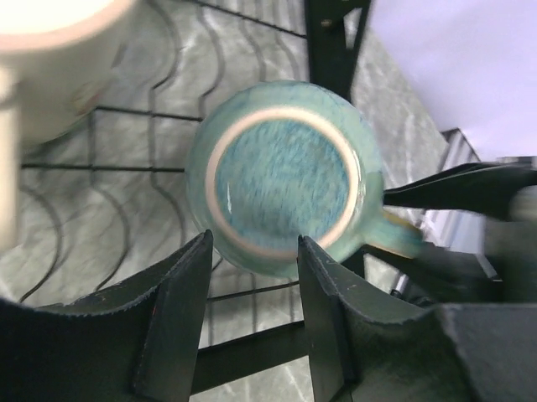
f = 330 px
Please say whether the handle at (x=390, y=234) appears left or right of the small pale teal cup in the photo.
right
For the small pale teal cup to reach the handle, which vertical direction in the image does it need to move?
down
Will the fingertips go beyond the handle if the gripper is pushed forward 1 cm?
No
